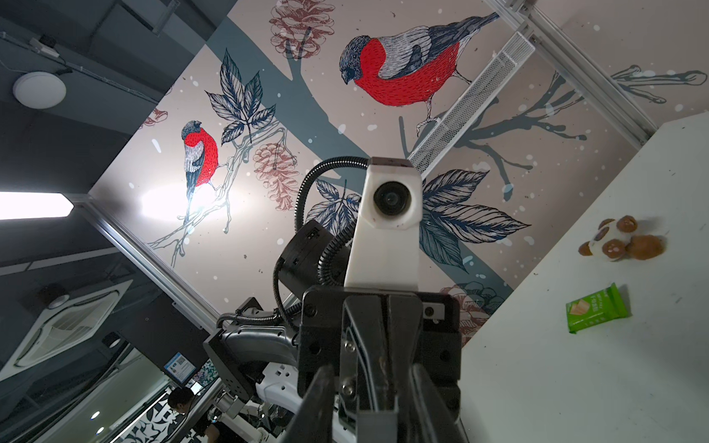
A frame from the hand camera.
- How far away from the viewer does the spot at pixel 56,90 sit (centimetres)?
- ~187.2 cm
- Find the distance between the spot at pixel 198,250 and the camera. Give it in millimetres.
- ~760 mm
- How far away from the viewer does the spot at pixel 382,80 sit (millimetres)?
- ~692 mm
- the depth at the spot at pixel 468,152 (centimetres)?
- ~68.6 cm
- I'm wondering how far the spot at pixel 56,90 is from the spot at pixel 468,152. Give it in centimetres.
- ~252.2 cm
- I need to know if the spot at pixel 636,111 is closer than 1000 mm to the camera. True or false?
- true
